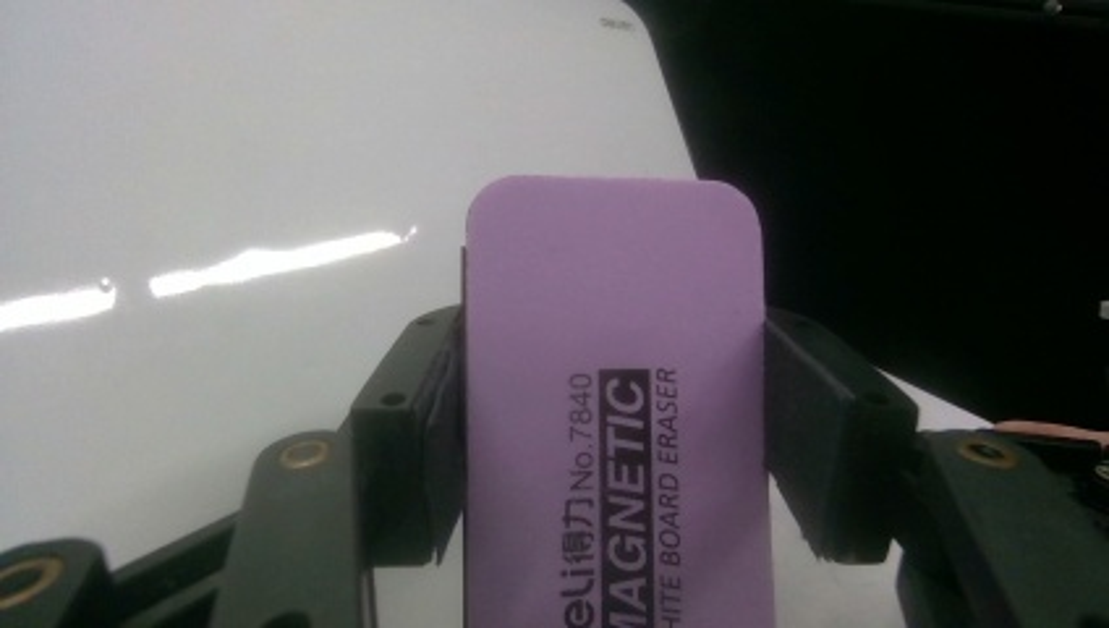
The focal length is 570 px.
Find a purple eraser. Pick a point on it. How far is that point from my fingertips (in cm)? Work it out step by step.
Where the fingertips would meet: pixel (603, 351), depth ≈ 11.4 cm
Purple eraser: pixel (618, 514), depth ≈ 8.3 cm
Forward = object depth - fingertip depth = 8.3 - 11.4 = -3.1 cm
Right of the fingertips ≈ 0.0 cm
Down from the fingertips ≈ 2.2 cm
Distance = √(forward² + right² + down²) = √((-3.1)² + 0.0² + 2.2²) = 3.8 cm
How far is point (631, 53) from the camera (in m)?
0.341
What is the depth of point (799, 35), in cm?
112.4
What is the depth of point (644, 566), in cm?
8.3
